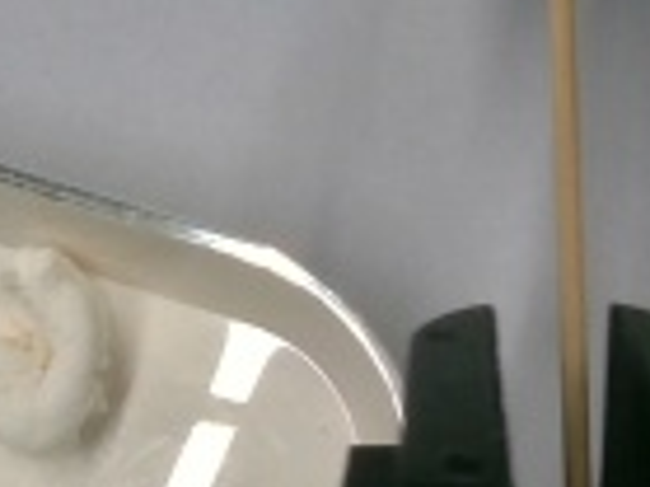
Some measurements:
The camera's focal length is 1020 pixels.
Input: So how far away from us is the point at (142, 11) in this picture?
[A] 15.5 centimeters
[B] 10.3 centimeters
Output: A
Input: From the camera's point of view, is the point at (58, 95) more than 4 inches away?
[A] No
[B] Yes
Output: B
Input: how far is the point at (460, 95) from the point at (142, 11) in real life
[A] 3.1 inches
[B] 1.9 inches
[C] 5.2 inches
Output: B
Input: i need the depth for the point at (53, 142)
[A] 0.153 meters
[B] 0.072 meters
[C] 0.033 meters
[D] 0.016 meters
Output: A
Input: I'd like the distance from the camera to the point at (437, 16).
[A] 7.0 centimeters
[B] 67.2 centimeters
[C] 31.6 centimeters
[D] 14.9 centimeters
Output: D
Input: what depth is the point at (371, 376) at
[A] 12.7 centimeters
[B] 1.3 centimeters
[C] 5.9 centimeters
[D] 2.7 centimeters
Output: A
